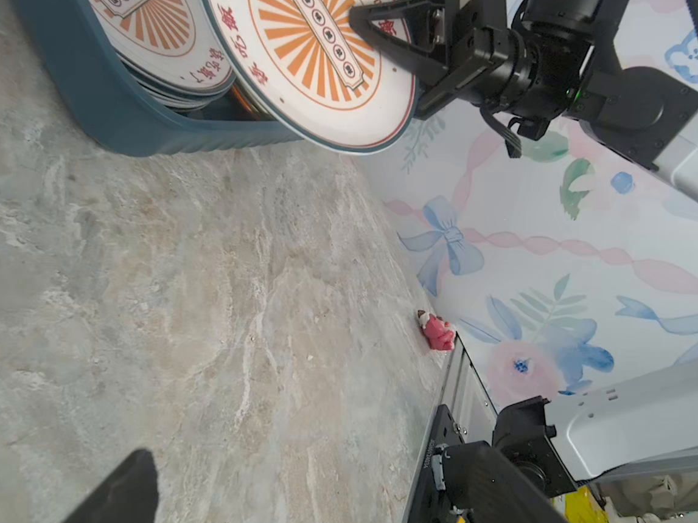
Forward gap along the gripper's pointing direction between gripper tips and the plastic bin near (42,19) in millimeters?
214
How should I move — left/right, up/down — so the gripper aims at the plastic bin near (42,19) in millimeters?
left by 168 and up by 85
